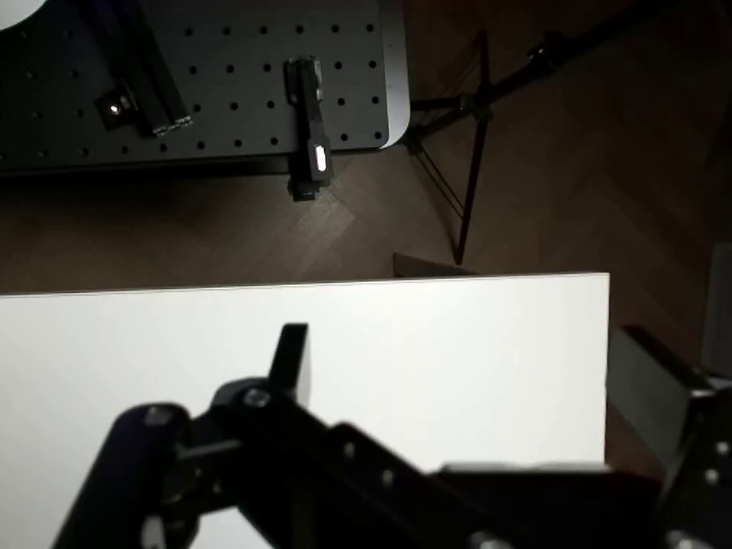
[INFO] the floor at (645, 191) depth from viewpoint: 1.662 m.
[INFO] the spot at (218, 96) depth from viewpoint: 0.481 m.
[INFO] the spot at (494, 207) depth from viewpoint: 1.560 m.
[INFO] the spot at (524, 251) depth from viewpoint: 1.593 m.
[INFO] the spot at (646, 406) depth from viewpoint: 0.141 m.
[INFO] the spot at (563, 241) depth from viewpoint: 1.618 m.
